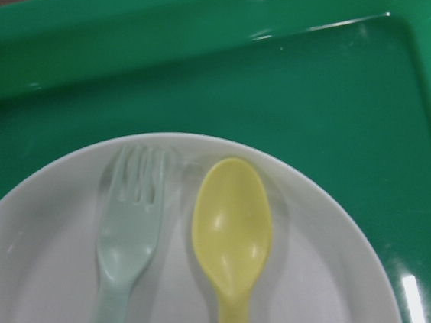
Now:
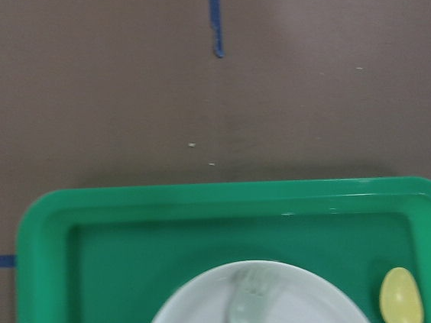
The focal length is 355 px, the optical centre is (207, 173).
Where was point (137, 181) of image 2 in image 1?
out of view
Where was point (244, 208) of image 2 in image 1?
[104, 48]
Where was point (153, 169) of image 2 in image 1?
out of view
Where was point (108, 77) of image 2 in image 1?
out of view
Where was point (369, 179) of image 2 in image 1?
out of view
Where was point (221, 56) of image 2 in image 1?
out of view
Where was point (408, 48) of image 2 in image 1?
out of view
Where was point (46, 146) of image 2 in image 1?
out of view
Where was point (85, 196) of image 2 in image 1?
out of view
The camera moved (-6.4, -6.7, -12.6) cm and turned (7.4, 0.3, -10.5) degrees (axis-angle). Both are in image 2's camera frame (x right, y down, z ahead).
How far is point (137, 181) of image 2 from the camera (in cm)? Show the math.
In image 1: out of view, so can't triangulate
Depth ≈ 29.7 cm
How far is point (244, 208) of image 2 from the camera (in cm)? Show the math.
In image 1: (104, 48)
Lens distortion: small
Without the rotation = (104, 48) rotated by (-7.4, -0.3, 10.5) degrees = (126, 81)
Shift in y = 81 - 208 = -127 px
Pixels from centre = 81 - 173 = -92 px
Depth = (focal length * move down - pixels from centre * move ahead) / shift = (355 * (-6.7) - (-92) * (-12.6)) / (-127) = (-2378.5 - 1159.2) / (-127) = -3537.7 / (-127) = 27.9 cm
